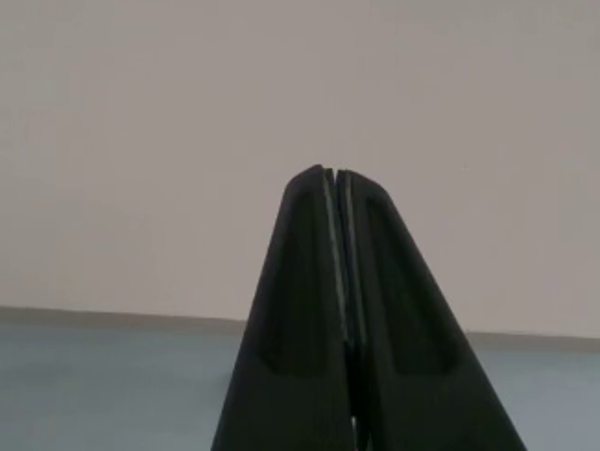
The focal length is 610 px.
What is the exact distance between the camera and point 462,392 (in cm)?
7.3

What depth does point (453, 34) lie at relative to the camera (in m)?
0.521

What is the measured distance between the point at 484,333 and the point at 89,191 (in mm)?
257

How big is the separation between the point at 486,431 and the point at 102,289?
306 millimetres

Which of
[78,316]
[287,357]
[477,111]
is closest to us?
[287,357]

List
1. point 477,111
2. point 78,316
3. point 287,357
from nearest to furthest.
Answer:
point 287,357, point 78,316, point 477,111

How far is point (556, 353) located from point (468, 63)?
249 millimetres

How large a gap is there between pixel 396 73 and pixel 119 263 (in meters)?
0.266

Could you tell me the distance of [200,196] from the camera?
0.389m

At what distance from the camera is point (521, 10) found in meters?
0.554

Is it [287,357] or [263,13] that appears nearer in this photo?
[287,357]

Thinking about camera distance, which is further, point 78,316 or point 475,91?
point 475,91

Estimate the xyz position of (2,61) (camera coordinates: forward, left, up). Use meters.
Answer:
(0.452, 0.228, 0.125)

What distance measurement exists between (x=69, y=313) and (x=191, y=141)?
14.6 cm

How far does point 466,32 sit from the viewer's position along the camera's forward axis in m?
0.525

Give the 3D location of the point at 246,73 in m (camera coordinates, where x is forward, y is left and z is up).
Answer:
(0.468, 0.042, 0.120)

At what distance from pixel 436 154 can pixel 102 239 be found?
0.768 feet

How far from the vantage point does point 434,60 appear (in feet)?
1.630

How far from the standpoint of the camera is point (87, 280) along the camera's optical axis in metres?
0.347

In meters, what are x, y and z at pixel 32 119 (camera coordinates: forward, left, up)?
(0.417, 0.189, 0.075)

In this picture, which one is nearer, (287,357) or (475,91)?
(287,357)

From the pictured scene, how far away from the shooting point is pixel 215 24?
50.2cm

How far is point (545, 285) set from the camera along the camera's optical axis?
37.0cm
